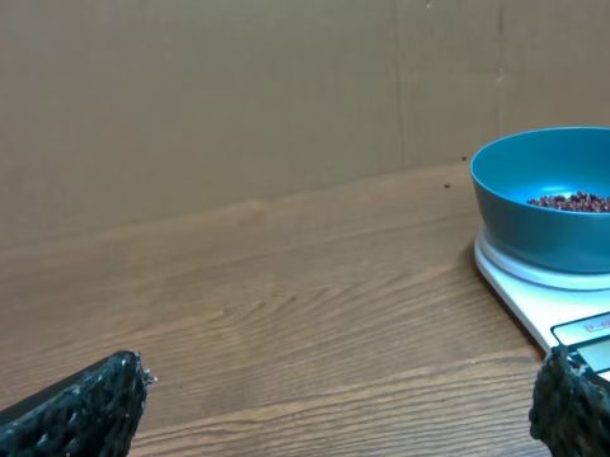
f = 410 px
i need the depth for the bowl at (592, 197)
[millimeters]
About 359 mm
What depth would a depth sensor at the camera report for point (609, 333)? [millimeters]
About 261 mm
How far is the brown cardboard wall at (192, 89) from where the picture was taken? [millimeters]
About 553 mm
How far back from the lens is point (263, 273)? [millimeters]
About 451 mm
